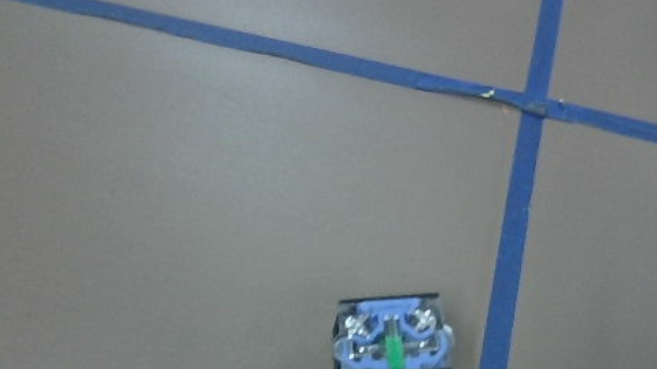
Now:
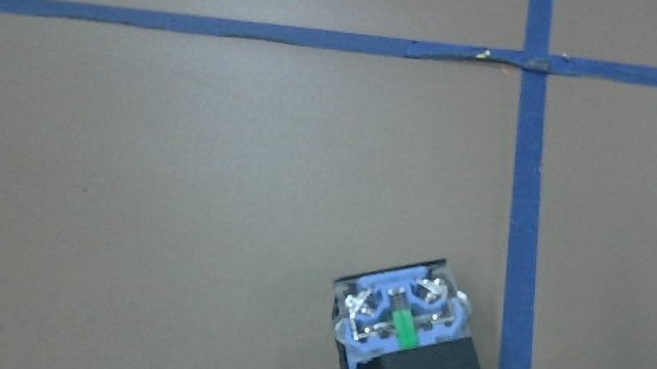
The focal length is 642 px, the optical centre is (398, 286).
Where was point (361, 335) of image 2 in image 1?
[356, 354]
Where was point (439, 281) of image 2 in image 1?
[429, 313]
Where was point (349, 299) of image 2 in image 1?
[349, 320]
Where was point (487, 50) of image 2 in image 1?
[492, 89]
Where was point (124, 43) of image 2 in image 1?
[153, 49]
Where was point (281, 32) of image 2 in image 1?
[303, 53]
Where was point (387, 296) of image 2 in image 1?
[382, 321]
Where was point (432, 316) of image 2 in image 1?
[420, 344]
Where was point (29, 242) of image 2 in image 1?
[56, 236]
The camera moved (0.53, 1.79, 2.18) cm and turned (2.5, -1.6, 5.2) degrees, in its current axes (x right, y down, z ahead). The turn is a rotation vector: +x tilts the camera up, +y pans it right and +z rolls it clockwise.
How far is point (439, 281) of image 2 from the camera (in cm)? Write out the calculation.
Match in image 1: (429, 313)
Lens distortion: small
Corrected for the turn = (429, 313) rotated by (-2.5, 1.6, -5.2) degrees = (451, 337)
Disparity in y = 337 - 281 = 56 px
Pixels from centre = 337 - 286 = 51 px
Depth = (focal length · move down - pixels from centre · move ahead) / disparity = (642 · 1.79 - 51 · 2.18) / 56 = (1149.18 - 111.18) / 56 = 1038 / 56 = 18.5 cm
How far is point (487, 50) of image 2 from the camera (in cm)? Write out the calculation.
Match in image 1: (492, 89)
Lens distortion: small
Corrected for the turn = (492, 89) rotated by (-2.5, 1.6, -5.2) degrees = (492, 110)
Disparity in y = 110 - 50 = 60 px
Pixels from centre = 110 - 286 = -176 px
Depth = (focal length · move down - pixels from centre · move ahead) / disparity = (642 · 1.79 - (-176) · 2.18) / 60 = (1149.18 - (-383.68)) / 60 = 1532.86 / 60 = 25.5 cm
